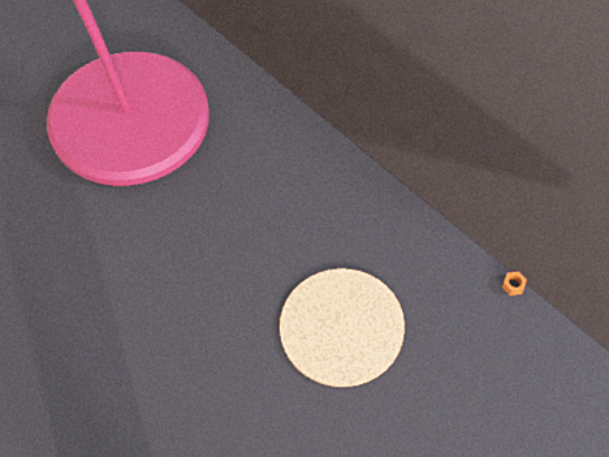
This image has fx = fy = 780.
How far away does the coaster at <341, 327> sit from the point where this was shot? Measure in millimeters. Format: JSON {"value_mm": 599}
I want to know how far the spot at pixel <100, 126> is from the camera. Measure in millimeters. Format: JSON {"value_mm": 681}
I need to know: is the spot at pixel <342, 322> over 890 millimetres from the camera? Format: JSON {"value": false}
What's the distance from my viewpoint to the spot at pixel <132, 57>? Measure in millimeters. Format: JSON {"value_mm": 716}
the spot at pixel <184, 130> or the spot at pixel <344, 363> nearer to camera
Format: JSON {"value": "spot at pixel <344, 363>"}
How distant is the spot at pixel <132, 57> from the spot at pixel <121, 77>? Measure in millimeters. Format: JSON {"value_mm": 23}
